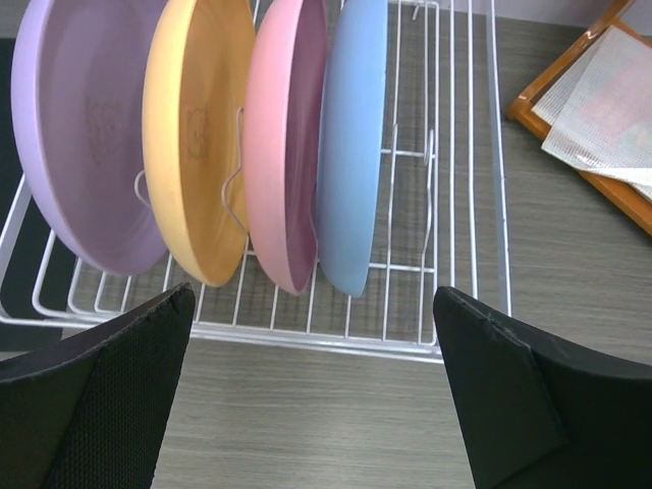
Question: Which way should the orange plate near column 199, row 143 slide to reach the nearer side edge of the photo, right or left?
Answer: left

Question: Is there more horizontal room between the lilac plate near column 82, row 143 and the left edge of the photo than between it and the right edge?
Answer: no

